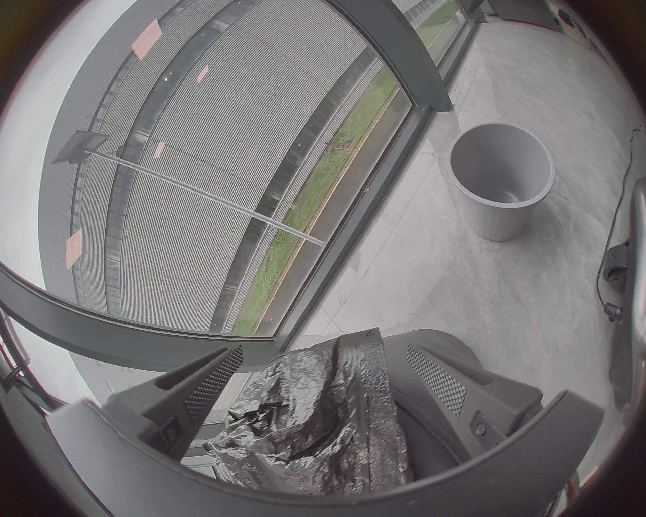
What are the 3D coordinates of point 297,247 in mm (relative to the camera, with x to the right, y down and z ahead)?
(-101, -50, 682)

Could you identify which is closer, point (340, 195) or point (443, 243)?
point (443, 243)

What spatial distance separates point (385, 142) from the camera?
645 mm

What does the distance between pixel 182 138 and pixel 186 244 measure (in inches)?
12.28

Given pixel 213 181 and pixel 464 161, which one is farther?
pixel 213 181

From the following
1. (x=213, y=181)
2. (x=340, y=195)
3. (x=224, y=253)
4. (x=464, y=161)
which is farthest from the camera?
(x=340, y=195)

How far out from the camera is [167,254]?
1.432 ft

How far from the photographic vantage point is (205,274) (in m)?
0.54

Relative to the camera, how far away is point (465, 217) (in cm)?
43.7

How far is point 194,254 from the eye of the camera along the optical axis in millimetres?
487

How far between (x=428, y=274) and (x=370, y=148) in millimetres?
536

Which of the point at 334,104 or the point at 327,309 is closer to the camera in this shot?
the point at 334,104

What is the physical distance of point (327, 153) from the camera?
0.56 m

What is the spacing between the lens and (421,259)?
51.6cm

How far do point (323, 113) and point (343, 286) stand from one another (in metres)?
0.65

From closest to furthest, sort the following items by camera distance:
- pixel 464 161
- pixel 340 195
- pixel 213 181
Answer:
1. pixel 464 161
2. pixel 213 181
3. pixel 340 195

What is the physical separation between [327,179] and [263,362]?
0.82m

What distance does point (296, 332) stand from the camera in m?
0.82

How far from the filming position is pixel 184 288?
1.674 feet

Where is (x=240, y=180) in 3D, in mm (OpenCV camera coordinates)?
(-246, -239, 464)

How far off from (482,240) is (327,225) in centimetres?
54.7

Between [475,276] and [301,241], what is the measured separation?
1.955 feet

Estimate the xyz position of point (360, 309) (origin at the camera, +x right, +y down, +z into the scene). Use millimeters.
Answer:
(139, 182, 623)
